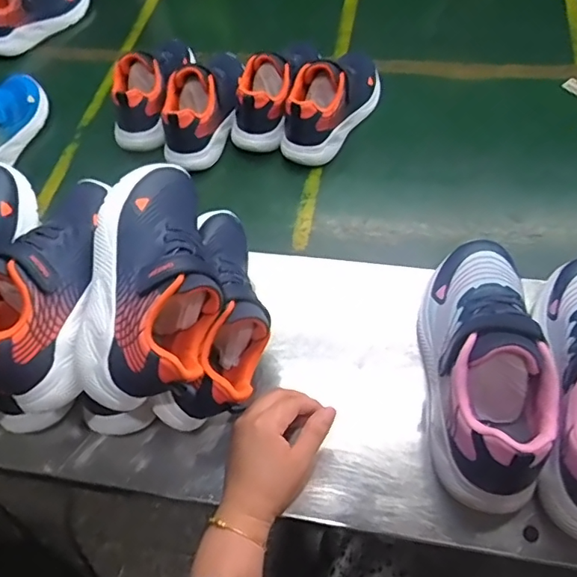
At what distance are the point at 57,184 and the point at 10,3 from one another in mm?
345

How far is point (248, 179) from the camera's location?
68.4cm

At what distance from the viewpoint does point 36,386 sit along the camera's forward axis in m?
0.388

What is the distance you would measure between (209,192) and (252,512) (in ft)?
1.319

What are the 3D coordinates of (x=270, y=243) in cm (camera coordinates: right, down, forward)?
(-2.0, -5.2, 59.9)

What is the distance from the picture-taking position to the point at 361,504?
1.443 ft

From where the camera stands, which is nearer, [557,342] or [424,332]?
[557,342]

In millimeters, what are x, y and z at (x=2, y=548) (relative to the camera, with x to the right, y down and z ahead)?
(-583, 531, 1068)

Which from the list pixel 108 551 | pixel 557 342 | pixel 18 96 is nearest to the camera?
pixel 557 342

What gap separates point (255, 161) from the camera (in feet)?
2.289

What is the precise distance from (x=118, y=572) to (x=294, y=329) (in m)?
0.608

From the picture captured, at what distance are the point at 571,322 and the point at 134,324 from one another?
1.179 feet

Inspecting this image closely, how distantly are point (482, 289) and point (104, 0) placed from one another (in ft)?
3.627

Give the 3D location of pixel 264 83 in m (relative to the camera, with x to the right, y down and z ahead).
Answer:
(-0.031, -0.269, 0.687)

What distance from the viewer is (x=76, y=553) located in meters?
1.086

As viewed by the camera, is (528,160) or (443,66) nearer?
(528,160)

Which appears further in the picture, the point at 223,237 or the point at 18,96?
the point at 18,96

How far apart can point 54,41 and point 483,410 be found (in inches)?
35.72

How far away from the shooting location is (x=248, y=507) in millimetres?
394

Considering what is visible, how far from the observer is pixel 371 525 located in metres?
0.433

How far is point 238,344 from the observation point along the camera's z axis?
0.468 meters

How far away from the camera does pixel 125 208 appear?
42.3 centimetres

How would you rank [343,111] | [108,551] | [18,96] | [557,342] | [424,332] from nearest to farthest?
[557,342]
[424,332]
[343,111]
[18,96]
[108,551]
